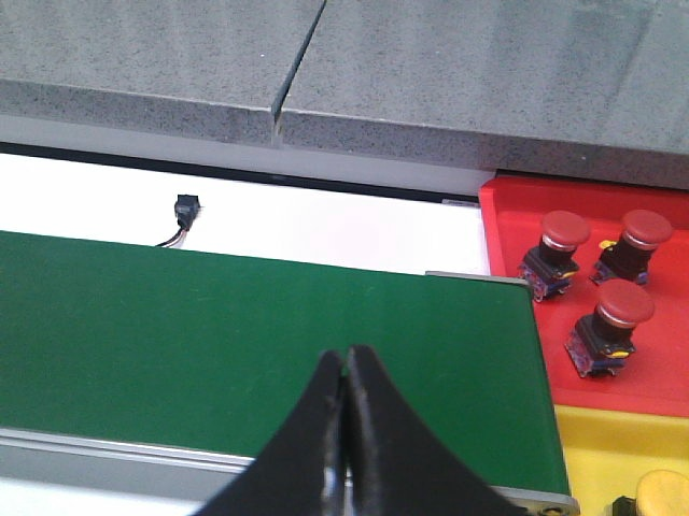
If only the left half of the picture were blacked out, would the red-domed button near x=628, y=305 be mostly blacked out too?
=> no
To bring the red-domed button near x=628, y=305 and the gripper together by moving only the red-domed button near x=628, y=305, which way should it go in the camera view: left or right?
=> left
